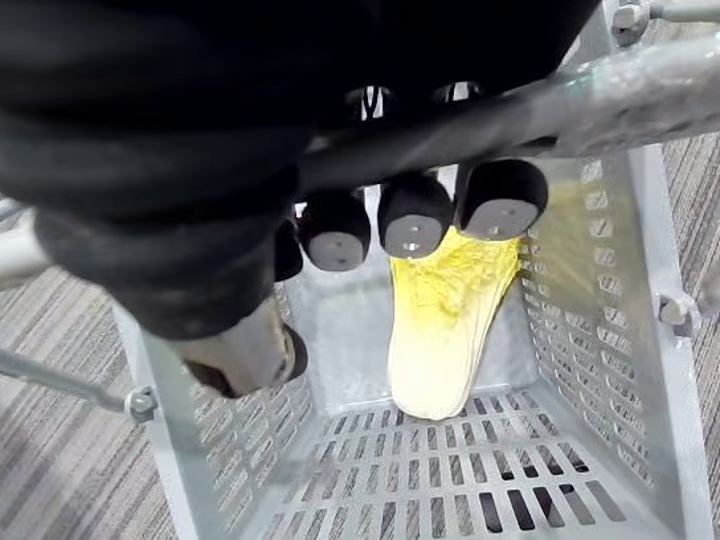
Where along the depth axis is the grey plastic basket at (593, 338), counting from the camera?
about 234mm
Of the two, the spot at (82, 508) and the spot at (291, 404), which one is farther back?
the spot at (82, 508)
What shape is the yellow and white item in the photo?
Elongated, with a rounded end
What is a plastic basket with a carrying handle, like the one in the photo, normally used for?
Carrying shopping or other items
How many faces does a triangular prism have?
Five
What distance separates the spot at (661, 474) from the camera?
about 191mm
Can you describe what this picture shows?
A black robotic hand is held over a grey plastic basket that has a yellow and white leafy vegetable, resembling a napa cabbage, inside it, with a striped grey floor around it.
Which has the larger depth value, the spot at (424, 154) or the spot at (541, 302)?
the spot at (541, 302)
